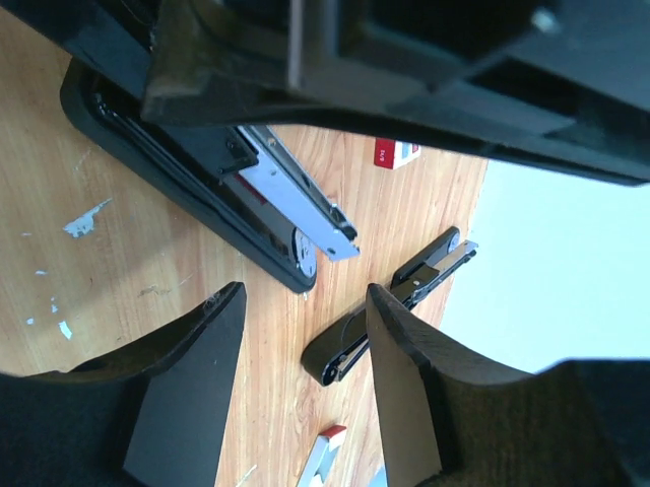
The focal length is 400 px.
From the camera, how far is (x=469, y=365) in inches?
2.92

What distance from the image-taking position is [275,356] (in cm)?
27.1

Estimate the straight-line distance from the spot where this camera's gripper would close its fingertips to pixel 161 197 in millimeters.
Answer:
69

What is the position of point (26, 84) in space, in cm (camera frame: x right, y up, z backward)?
(-8.3, 4.4, -11.0)

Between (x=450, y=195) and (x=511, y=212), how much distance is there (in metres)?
0.128

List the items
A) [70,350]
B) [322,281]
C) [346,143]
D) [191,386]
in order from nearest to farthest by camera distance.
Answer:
[191,386] → [70,350] → [346,143] → [322,281]

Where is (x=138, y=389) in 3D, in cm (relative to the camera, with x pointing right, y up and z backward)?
(-3.0, -2.4, -6.4)

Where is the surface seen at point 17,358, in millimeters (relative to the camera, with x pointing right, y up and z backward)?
(-105, -41, -135)

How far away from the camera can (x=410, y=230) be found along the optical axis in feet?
1.249

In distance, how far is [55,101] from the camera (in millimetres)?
117

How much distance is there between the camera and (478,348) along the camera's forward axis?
60.7 cm

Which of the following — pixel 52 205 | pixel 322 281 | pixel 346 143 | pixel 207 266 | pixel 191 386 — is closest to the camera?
pixel 191 386

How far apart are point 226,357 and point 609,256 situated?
490 mm

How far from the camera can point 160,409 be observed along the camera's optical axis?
73mm

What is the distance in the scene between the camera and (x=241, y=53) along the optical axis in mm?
65

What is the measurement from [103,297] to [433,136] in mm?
136

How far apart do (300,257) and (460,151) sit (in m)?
0.126

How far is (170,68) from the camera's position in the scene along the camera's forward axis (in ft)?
0.244

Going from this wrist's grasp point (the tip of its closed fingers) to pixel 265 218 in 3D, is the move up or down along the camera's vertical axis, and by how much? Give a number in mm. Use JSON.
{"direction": "up", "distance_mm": 29}

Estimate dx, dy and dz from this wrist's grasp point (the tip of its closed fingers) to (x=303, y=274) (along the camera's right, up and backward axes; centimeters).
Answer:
(-0.3, 0.2, -5.6)

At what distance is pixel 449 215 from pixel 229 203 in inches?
14.29

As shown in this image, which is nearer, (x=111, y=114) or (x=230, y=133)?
(x=111, y=114)

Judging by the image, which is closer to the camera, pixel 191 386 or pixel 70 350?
pixel 191 386

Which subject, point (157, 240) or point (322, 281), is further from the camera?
point (322, 281)

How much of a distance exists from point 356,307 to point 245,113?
10.90 inches

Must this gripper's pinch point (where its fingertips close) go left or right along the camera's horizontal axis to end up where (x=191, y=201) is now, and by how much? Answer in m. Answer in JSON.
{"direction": "left", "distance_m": 0.038}

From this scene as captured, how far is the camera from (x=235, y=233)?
0.157 metres
